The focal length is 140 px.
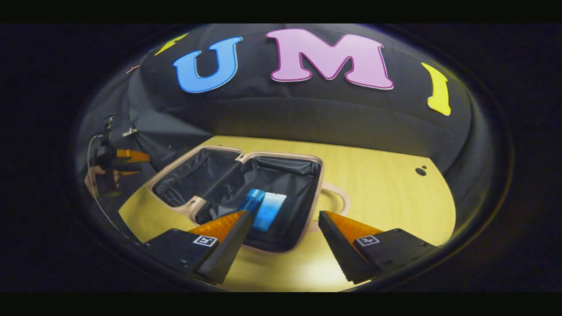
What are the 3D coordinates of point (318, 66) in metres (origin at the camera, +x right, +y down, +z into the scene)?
(0.106, -0.310, 0.307)

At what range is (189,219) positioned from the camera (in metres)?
0.226

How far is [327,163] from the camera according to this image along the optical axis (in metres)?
0.441

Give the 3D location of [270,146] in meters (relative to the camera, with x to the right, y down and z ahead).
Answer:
(-0.047, -0.069, 0.561)

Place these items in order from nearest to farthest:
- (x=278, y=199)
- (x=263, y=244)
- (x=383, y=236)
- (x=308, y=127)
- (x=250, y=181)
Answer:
(x=383, y=236) < (x=263, y=244) < (x=278, y=199) < (x=250, y=181) < (x=308, y=127)

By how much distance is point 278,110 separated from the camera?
464mm

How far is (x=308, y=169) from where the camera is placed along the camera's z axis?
373 millimetres

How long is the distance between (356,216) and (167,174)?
0.551 metres

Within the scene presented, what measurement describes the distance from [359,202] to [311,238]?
16.1 cm

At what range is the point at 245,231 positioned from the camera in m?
0.119

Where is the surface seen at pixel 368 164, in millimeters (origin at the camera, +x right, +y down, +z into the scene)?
(299, 14, 419)

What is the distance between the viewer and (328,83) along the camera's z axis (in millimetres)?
340

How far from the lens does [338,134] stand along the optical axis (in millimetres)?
477

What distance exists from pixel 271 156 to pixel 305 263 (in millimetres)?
329

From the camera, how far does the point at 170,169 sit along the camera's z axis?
0.355 m

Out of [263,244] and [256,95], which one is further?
[256,95]

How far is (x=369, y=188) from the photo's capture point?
0.336 meters

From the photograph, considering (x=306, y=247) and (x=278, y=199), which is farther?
(x=278, y=199)

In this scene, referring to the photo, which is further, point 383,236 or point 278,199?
point 278,199

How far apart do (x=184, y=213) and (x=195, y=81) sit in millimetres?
520

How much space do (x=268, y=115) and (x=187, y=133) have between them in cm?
43.7

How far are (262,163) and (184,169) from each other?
0.267 metres

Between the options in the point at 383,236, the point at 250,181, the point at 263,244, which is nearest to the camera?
the point at 383,236
